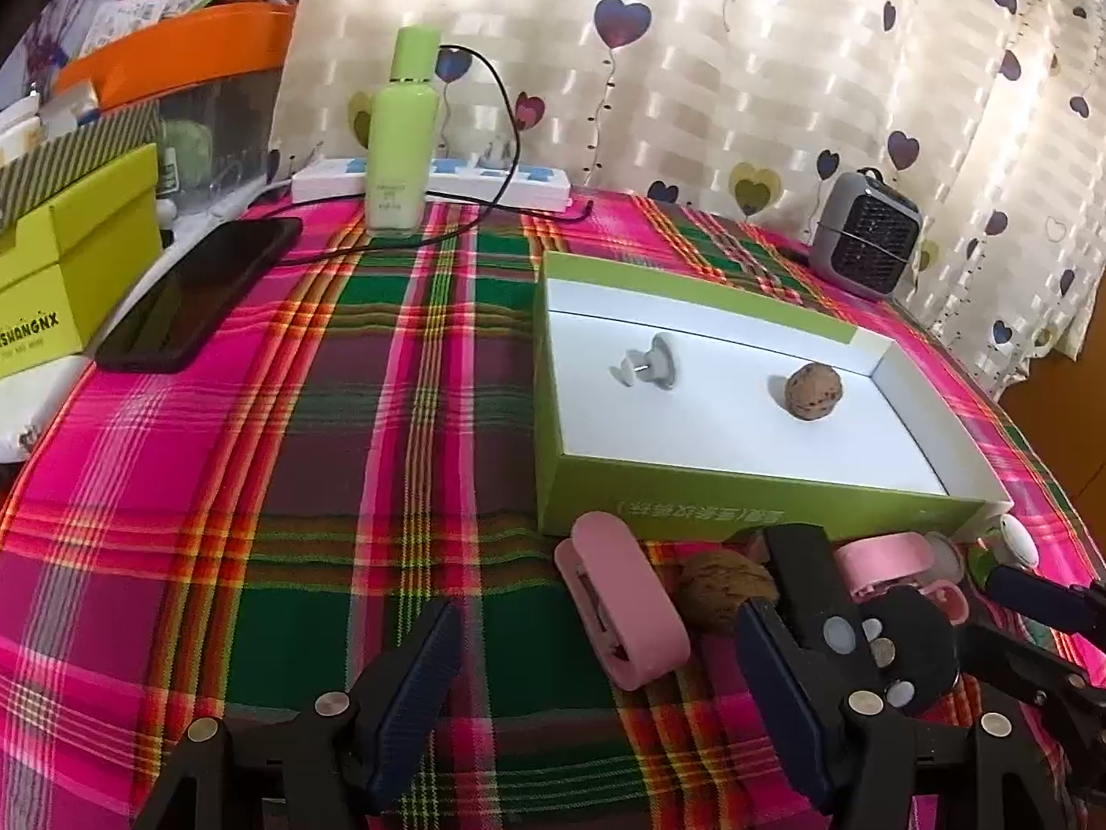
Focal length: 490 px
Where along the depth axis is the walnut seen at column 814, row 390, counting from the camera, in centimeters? 22.4 cm
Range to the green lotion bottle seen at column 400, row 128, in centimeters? 22.7 cm
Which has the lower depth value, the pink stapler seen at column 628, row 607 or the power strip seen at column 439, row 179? the pink stapler
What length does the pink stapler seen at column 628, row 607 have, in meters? 0.048 m
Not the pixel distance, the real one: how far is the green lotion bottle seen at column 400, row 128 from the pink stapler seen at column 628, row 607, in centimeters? 30.5 cm
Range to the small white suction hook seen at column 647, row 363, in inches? 8.9 in
